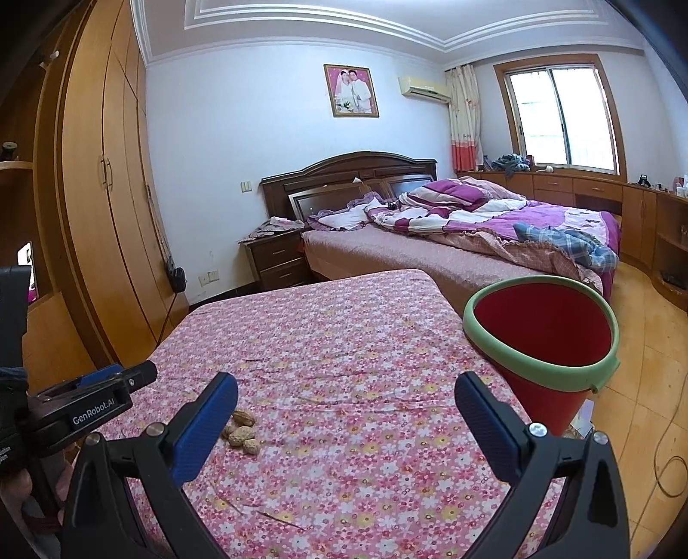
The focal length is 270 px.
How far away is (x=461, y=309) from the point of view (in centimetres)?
82.5

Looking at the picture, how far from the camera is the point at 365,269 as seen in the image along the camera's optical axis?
52.72 inches

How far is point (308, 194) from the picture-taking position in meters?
2.19

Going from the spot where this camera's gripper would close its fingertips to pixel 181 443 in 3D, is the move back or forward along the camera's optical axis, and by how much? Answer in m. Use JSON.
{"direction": "back", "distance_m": 0.069}

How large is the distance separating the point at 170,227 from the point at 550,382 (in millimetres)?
2372

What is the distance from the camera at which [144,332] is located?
813 mm

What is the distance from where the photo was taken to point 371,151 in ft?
7.91

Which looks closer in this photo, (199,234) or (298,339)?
(298,339)

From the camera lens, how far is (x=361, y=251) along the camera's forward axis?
52.51 inches

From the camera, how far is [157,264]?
1.31m

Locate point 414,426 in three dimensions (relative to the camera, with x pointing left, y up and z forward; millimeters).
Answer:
(-63, -115, 213)

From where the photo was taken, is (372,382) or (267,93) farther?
(267,93)

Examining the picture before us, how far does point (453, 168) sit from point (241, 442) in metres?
3.82

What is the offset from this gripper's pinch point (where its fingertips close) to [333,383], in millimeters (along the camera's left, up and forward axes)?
(14, -60, 160)

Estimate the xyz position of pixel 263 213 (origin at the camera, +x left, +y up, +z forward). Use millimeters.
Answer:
(712, 743, 2142)

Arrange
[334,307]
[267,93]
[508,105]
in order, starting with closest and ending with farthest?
[334,307] < [267,93] < [508,105]

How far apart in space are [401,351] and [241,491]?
24.4 centimetres

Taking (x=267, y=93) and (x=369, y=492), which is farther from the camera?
(x=267, y=93)

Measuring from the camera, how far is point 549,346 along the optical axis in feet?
1.21

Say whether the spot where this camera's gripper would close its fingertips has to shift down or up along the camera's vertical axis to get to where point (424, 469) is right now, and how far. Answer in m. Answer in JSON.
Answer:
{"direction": "down", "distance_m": 0.098}

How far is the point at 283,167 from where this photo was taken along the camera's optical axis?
6.918 feet

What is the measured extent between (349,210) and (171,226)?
1542mm

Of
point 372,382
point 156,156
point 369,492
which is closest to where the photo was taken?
point 369,492

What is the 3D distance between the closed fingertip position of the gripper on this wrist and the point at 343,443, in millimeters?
126

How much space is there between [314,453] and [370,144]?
2864mm

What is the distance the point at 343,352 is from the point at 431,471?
201mm

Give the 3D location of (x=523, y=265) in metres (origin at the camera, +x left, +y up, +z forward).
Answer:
(-0.579, 0.108, 0.709)
